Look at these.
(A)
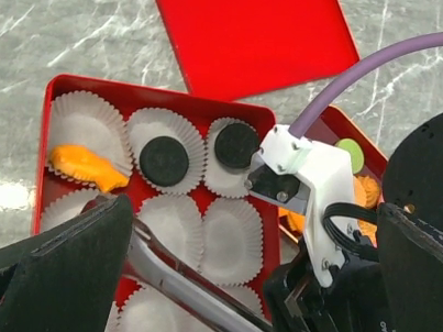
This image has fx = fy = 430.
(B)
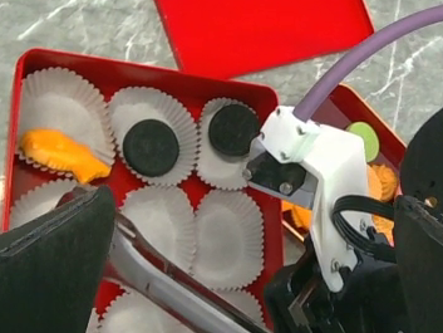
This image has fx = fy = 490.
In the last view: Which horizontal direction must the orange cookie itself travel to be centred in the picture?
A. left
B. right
B
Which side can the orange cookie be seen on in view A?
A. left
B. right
A
